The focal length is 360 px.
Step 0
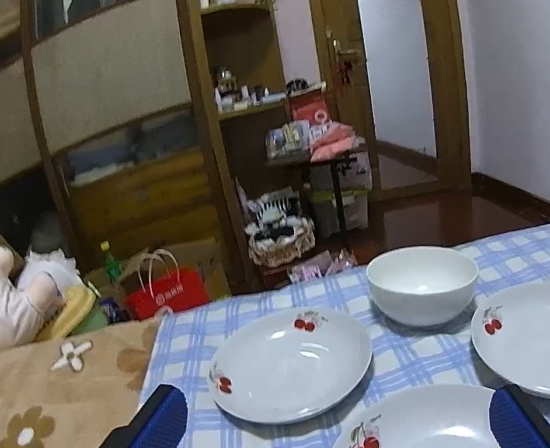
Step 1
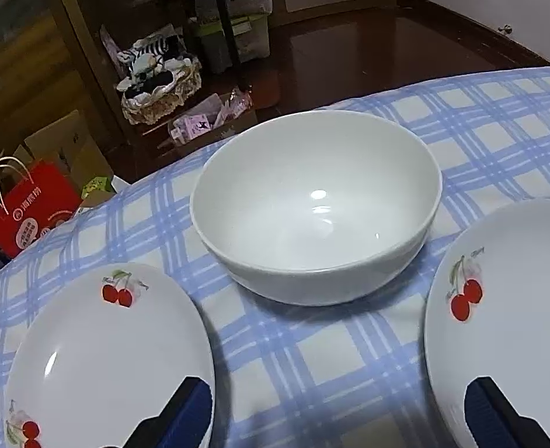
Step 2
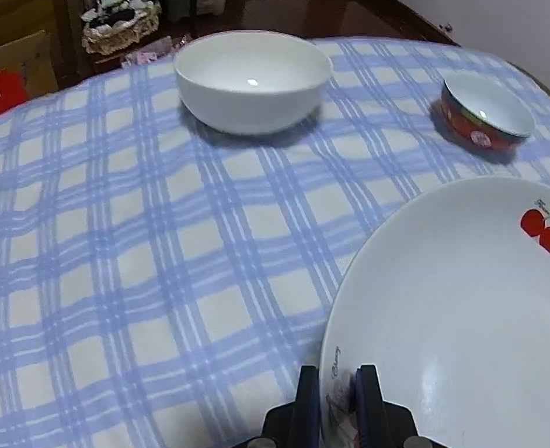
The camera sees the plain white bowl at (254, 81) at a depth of 34.2 centimeters.
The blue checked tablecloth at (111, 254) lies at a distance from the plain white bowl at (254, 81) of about 21.0 centimeters.
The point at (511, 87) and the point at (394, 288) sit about 49.9 centimeters from each other.
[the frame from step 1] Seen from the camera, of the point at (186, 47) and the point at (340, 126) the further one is the point at (186, 47).
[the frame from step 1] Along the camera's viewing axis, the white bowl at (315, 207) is 24.1 centimeters out.
